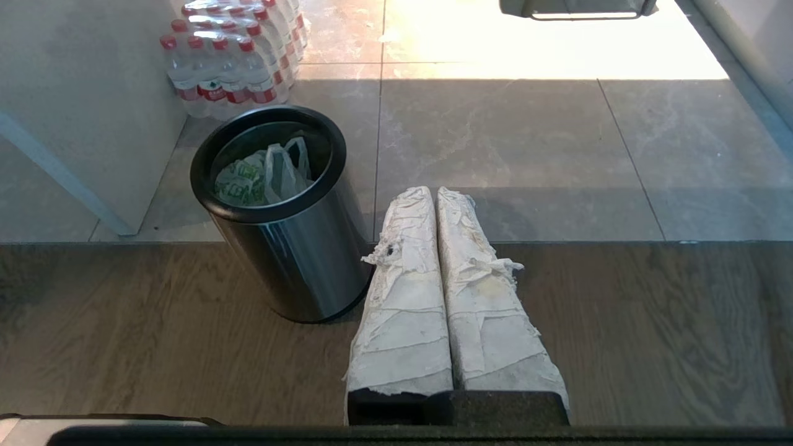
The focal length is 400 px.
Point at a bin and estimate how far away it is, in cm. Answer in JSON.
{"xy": [295, 239], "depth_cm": 53.2}
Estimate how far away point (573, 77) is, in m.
1.134
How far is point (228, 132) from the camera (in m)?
0.567
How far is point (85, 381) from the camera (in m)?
0.693
